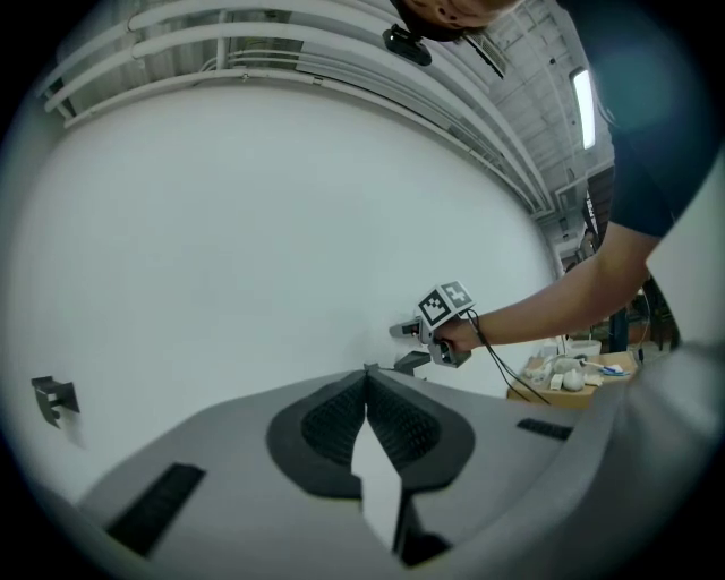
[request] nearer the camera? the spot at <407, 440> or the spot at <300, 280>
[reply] The nearer one is the spot at <407, 440>.
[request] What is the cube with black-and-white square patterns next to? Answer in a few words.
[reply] The person's hand
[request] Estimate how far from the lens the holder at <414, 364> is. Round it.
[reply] It's roughly 41 cm from the lens.
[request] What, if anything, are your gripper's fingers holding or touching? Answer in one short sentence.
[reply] Your gripper's fingers don't appear to be holding any object.
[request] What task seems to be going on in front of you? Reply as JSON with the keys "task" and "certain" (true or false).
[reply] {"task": "a person is using a hand-held device with a patterned marker cube near a white wall", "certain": false}
